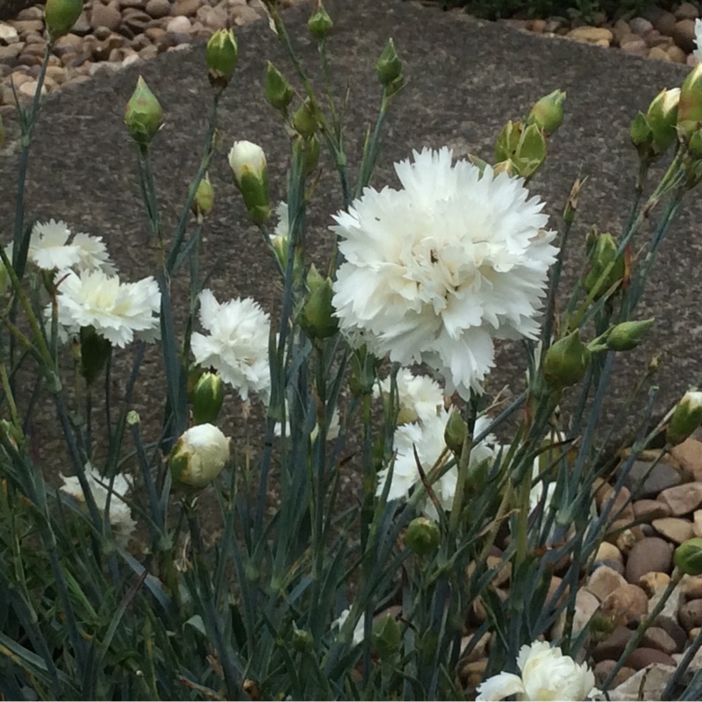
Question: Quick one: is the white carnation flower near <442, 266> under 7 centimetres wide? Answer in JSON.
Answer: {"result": true}

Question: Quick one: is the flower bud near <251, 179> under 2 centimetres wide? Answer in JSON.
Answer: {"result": true}

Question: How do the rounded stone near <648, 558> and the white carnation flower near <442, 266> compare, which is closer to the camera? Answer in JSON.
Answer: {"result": "white carnation flower"}

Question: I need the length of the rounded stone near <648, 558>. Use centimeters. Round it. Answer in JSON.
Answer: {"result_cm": 2}

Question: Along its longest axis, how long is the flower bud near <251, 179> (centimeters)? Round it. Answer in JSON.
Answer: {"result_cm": 2}

